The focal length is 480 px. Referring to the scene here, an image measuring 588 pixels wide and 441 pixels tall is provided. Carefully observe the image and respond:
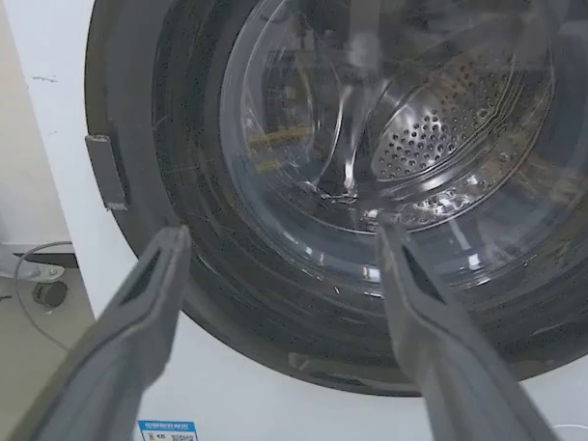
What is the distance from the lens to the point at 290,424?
52.8cm

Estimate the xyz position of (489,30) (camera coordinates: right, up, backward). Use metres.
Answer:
(0.149, 0.146, -0.357)

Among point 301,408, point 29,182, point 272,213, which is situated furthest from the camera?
point 29,182

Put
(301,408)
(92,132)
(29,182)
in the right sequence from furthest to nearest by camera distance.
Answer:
(29,182), (301,408), (92,132)

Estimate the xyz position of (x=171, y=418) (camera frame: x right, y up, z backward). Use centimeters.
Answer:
(-14.0, -22.5, -53.6)

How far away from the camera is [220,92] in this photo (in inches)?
14.52

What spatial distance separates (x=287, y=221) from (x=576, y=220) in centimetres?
24.4

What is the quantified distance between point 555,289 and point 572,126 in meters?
0.135

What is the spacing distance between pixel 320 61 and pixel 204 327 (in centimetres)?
25.3

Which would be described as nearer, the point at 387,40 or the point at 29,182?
the point at 387,40

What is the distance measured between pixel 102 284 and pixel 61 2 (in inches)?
9.76

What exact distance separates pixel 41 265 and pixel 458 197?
0.932 meters

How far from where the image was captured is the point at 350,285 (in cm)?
43.8

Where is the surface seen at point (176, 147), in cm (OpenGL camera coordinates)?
(-9.3, 5.7, -36.8)

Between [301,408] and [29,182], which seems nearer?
[301,408]

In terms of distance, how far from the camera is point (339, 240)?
0.452m

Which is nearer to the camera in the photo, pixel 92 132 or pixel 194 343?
pixel 92 132

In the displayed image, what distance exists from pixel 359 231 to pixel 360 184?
4.6 centimetres

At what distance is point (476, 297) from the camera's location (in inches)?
16.32

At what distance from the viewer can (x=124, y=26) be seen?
1.035 ft

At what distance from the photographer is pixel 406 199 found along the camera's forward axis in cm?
43.8

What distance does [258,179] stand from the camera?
0.419m

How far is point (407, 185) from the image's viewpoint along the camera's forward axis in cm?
43.2
